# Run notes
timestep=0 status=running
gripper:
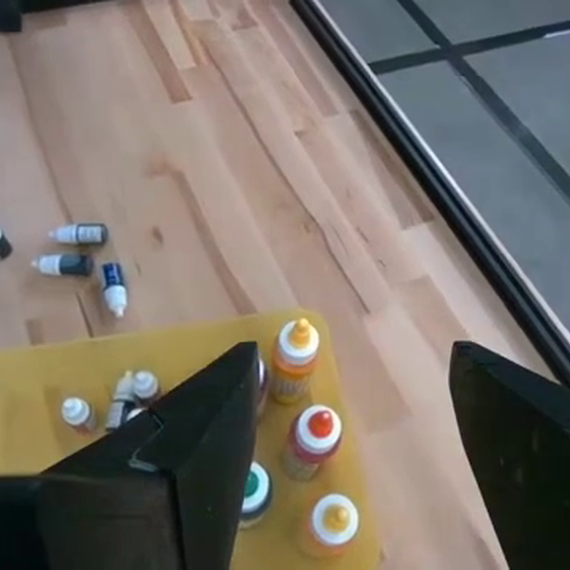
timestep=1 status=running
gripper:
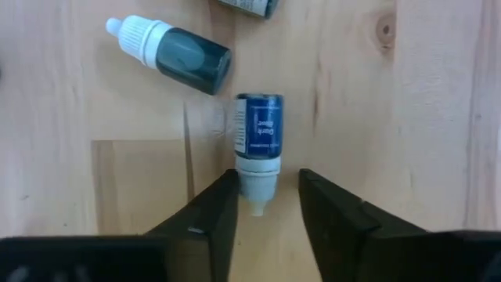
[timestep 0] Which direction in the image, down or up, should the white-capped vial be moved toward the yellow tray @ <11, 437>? down
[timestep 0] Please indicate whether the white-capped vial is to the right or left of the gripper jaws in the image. left
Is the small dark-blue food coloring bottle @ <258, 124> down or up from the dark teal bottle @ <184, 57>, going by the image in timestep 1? down
